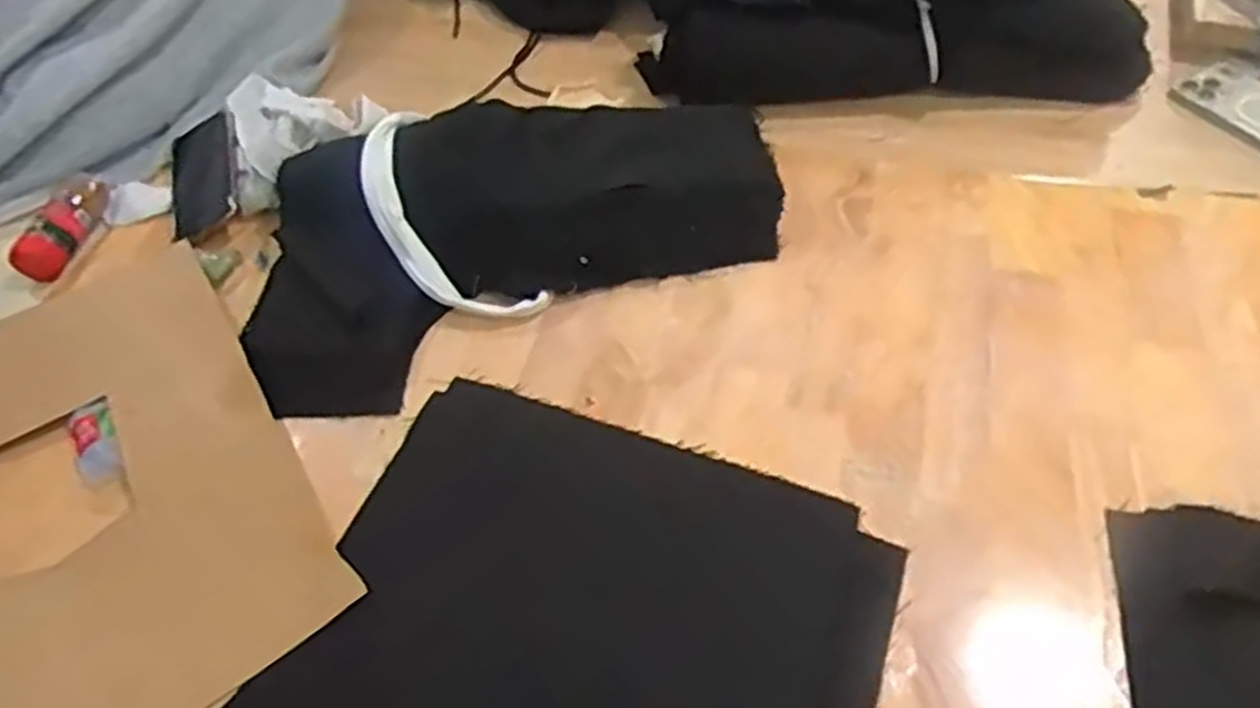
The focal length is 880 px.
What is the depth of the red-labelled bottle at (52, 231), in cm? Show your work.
Edge pixels: (95, 180), (24, 276)
Physical size ≈ 11.1 cm
Apparent size = √((95 - 24)² + (276 - 180)²) = 119 px
Depth = focal length · physical size / apparent size = 880 · 11.1 / 119 = 82.1 cm
